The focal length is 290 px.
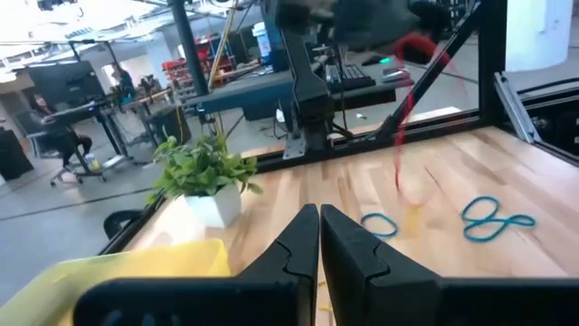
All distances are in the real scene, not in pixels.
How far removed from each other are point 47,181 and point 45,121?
125.7 cm

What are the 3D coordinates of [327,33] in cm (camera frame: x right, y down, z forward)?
(3.3, -12.6, 27.8)

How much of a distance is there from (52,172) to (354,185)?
17.270 feet

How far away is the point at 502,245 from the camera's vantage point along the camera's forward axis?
0.31 m

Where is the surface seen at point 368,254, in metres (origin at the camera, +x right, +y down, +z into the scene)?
(0.018, 0.020, 0.068)

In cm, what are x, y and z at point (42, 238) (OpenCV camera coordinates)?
(-219.6, 64.3, 255.4)

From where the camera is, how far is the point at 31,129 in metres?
3.56

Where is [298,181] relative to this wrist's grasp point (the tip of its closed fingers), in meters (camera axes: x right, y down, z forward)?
(0.003, 0.012, 0.470)

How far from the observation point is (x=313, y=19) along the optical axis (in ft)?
0.94

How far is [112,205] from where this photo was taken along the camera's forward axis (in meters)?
2.89

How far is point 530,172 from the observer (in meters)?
0.42

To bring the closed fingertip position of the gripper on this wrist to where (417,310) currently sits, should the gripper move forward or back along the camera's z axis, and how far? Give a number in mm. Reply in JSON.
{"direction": "back", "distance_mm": 70}

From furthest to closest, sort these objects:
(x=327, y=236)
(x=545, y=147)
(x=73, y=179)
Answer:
1. (x=73, y=179)
2. (x=545, y=147)
3. (x=327, y=236)

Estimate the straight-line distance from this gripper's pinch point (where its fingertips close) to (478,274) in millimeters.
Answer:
268

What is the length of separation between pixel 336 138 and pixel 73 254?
96.00 inches

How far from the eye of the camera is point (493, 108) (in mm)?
579

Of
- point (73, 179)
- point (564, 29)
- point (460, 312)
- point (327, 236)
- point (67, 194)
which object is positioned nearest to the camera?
point (460, 312)

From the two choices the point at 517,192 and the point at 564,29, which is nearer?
the point at 517,192

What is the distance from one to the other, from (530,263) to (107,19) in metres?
4.68

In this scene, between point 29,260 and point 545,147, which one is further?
point 29,260

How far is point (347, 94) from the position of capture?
0.90 metres

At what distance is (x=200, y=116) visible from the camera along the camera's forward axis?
1.09m

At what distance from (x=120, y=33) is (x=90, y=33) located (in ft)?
1.21

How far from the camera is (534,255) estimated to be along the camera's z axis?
0.29m

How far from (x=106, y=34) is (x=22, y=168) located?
2332mm

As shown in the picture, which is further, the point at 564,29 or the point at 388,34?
the point at 564,29

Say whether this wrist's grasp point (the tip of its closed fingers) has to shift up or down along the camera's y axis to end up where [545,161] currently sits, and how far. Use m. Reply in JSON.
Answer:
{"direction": "up", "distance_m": 0.025}
